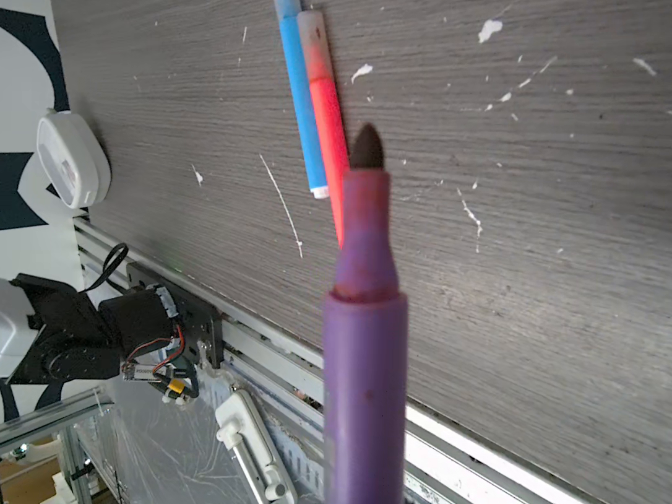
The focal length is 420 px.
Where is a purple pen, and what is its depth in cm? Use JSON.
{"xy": [377, 482], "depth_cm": 7.2}
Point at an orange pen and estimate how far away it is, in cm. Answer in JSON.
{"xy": [332, 139], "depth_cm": 24.5}
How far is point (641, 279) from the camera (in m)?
0.168
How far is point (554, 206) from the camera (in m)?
0.183
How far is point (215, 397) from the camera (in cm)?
44.5
